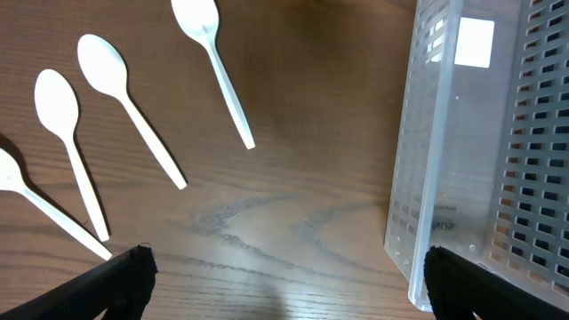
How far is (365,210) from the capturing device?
11.20 inches

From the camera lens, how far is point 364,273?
0.288 meters

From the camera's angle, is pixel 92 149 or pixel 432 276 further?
pixel 92 149

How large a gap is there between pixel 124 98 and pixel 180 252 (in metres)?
0.157

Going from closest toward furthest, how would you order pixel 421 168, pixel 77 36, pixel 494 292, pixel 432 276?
pixel 494 292
pixel 432 276
pixel 421 168
pixel 77 36

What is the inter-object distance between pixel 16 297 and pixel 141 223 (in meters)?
0.141

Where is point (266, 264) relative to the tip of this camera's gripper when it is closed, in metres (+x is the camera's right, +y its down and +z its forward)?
(-0.019, 0.069, 0.189)

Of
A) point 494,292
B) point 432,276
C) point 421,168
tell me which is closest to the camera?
point 494,292

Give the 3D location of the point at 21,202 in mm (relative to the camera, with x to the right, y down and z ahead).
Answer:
(-252, 40, 272)

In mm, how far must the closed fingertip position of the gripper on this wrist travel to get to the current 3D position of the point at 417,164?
171

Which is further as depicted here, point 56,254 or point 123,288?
point 56,254

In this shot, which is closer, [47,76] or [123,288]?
[123,288]

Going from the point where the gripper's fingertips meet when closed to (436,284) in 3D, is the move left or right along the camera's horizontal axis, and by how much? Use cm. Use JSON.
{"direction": "right", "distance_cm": 4.7}

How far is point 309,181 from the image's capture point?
0.922 ft

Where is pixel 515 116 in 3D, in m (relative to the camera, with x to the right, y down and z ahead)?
(0.218, -0.041, 0.272)

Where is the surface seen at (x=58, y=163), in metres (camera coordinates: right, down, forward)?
(-0.217, 0.003, 0.271)

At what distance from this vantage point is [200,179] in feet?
0.909

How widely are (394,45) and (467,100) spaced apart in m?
0.089

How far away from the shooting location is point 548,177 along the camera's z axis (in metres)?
0.234

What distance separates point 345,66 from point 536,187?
0.639 ft

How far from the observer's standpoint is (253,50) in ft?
0.893

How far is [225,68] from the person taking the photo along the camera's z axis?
27.2 centimetres

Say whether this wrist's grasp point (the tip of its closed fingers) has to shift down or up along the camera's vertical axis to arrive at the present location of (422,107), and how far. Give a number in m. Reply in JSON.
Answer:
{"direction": "up", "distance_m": 0.077}

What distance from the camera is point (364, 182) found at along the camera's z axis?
283 millimetres

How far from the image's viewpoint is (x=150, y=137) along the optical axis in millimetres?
273

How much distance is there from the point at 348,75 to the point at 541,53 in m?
0.168

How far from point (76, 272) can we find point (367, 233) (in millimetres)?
287
